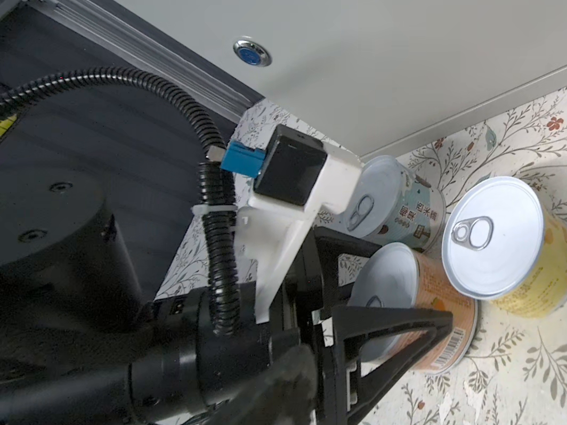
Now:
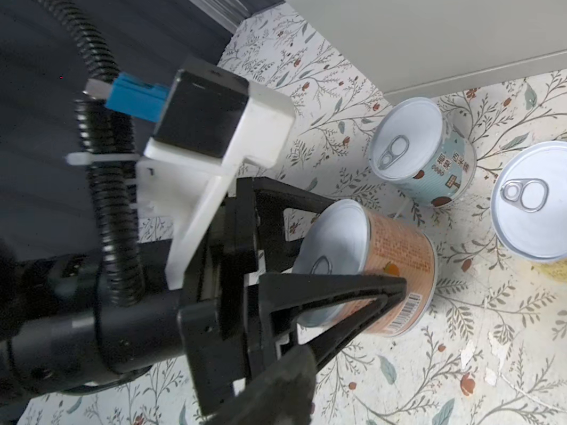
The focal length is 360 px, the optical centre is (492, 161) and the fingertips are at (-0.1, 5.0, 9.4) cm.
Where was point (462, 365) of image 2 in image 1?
[440, 421]
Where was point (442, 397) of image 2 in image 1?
out of view
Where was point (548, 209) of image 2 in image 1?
[493, 244]
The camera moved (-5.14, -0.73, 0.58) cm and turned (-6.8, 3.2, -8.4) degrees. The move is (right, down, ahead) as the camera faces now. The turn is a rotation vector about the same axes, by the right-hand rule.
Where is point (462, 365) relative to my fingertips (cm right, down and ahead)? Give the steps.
Same point in image 1: (440, 421)
Lens distortion: small
With the camera's turn undone = (440, 421) rotated by (6.8, -3.2, 8.4) degrees = (392, 353)
Disparity in x = 392 - 462 = -70 px
Pixels from centre = 392 - 492 = -100 px
Depth = (focal length * move right - pixels from centre * move ahead) / disparity = (360 * (-5.14) - (-100) * 0.58) / (-70) = (-1850.4 - (-58)) / (-70) = -1792.4 / (-70) = 25.6 cm
Right of the camera ≈ -2.2 cm
Down from the camera ≈ 13.6 cm
Offset = (right, down, depth) - fingertips = (-2.2, 13.6, 25.6) - (-0.1, 5.0, 9.4) = (-2.1, 8.6, 16.2) cm
Between the fingers? no
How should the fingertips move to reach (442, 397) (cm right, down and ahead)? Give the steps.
Same point in image 1: out of view, so can't triangulate
Depth ≈ 25.9 cm
Right of the camera ≈ -3.6 cm
Down from the camera ≈ 15.9 cm
Offset = (right, down, depth) - fingertips = (-3.6, 15.9, 25.9) - (-0.1, 5.0, 9.4) = (-3.5, 10.9, 16.5) cm
Between the fingers? no
